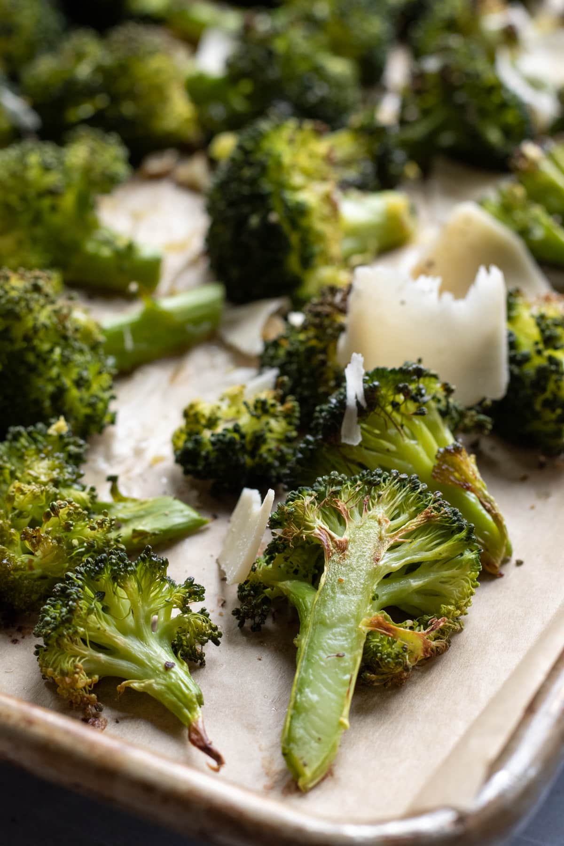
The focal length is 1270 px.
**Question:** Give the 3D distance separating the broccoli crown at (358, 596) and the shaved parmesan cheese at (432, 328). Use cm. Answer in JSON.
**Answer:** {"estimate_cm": 7.8}

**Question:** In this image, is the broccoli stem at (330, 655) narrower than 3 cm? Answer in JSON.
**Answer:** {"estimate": true}

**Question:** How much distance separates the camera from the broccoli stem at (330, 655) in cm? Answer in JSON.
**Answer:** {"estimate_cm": 24.1}

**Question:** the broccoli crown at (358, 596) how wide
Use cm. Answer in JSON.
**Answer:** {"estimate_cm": 4.1}

